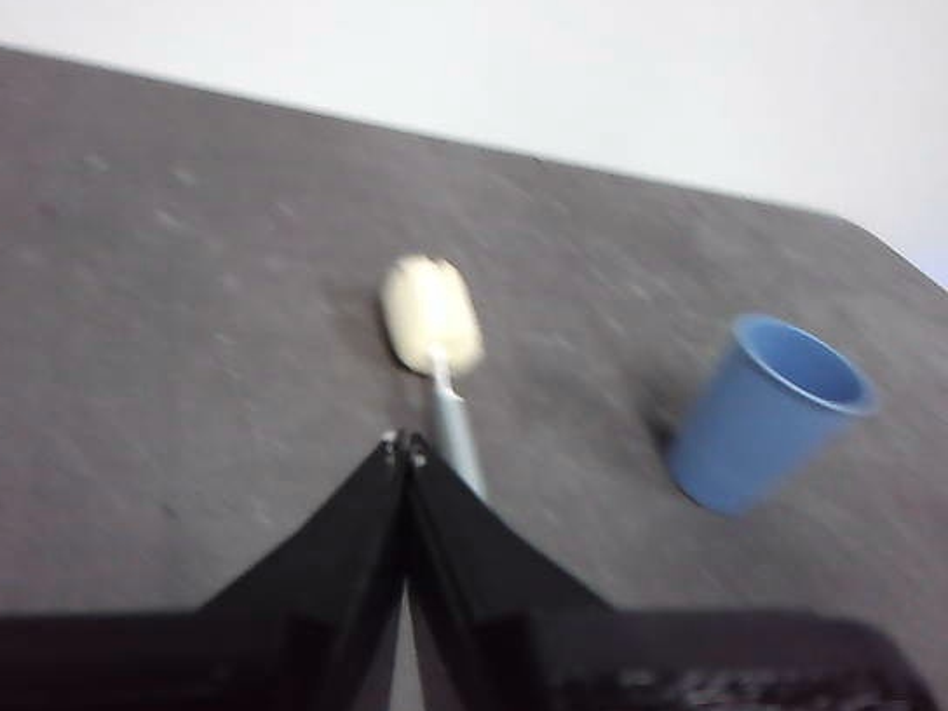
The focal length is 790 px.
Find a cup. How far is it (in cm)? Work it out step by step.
Pixel: (767, 412)
Edges: (713, 509), (818, 340)
Size in the image = sqrt((818 - 713)^2 + (509 - 340)^2) = 199 px
Real size ≈ 12.1 cm
Distance from the camera = focal length * real size / size in the image = 790 * 12.1 / 199 = 48.0 cm
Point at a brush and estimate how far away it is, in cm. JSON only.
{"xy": [438, 340], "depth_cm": 48.3}
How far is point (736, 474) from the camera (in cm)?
47.4
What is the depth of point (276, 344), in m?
0.484
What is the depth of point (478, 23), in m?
0.776
